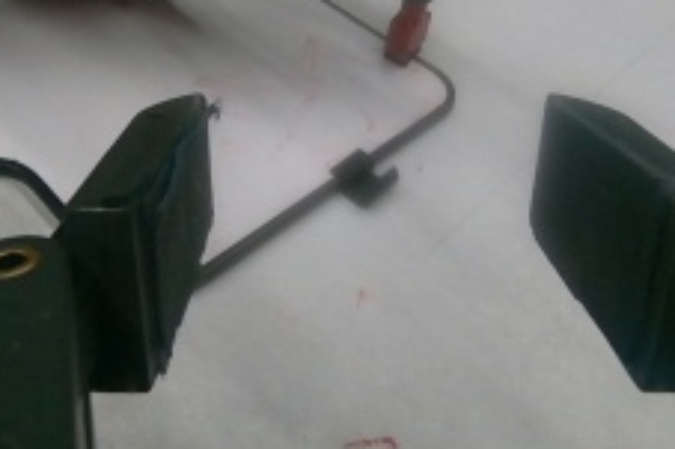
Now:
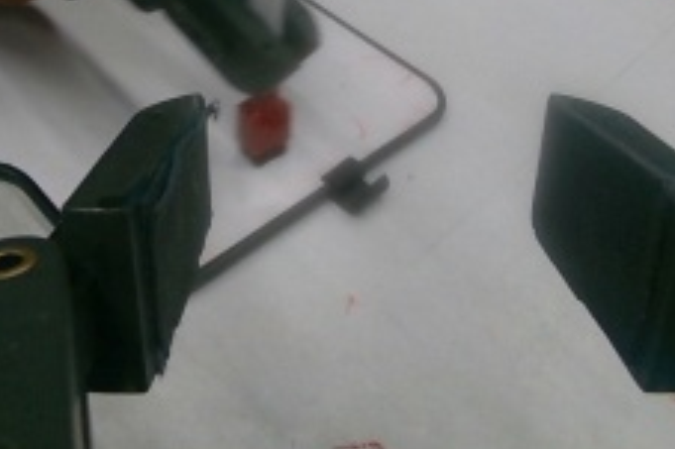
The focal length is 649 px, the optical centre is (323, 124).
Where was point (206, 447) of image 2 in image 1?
[216, 444]
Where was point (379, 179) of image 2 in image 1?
[388, 172]
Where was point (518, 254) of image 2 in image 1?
[531, 245]
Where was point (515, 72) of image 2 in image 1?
[525, 62]
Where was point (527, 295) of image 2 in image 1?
[541, 287]
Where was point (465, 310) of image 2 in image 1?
[477, 303]
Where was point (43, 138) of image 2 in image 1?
[48, 134]
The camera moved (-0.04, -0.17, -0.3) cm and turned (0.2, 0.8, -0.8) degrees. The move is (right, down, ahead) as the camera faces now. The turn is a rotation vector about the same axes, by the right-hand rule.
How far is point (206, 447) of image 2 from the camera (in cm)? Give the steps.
Match in image 1: (216, 444)
Lens distortion: small
Without the rotation = (216, 444) rotated by (-0.2, -0.8, 0.8) degrees = (202, 446)
Shift in x = 202 - 206 = -4 px, too small to triangulate
Depth by eye ~ 16.3 cm
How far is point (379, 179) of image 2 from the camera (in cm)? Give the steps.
Match in image 1: (388, 172)
Lens distortion: small
Without the rotation = (388, 172) rotated by (-0.2, -0.8, 0.8) degrees = (378, 175)
Shift in y = 175 - 179 = -4 px, too small to triangulate
Depth by eye ~ 23.5 cm
